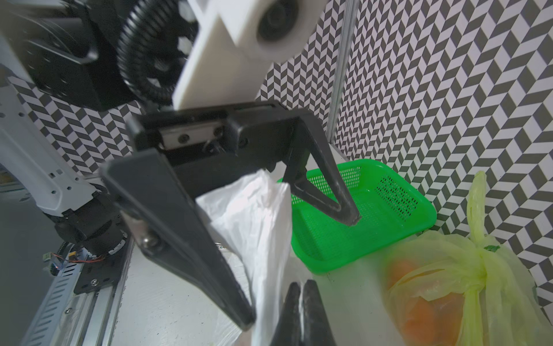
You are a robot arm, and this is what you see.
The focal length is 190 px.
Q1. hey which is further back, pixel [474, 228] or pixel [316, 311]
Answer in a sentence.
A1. Pixel [474, 228] is deeper.

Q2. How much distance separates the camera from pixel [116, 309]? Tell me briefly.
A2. Close to 14.7 inches.

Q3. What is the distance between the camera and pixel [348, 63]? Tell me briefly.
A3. Estimated at 27.8 inches.

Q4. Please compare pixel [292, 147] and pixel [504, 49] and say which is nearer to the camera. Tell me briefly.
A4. Looks like pixel [292, 147].

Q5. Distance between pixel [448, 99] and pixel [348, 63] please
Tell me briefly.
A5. Roughly 15.2 inches in a straight line.

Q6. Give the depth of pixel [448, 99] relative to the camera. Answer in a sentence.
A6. That's 16.8 inches.

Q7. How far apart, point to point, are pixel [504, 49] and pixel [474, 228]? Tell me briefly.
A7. Roughly 11.7 inches in a straight line.

